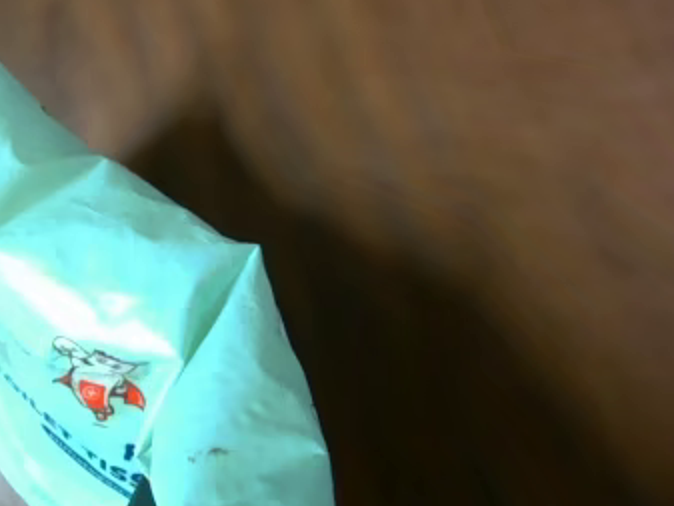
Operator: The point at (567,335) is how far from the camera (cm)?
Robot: roughly 13.7cm
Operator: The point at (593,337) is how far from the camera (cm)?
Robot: roughly 13.7cm
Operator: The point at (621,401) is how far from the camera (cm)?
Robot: roughly 13.6cm
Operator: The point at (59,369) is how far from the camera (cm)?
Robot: roughly 8.7cm
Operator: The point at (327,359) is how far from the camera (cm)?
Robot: roughly 13.7cm
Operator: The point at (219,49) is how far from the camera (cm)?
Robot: roughly 14.4cm
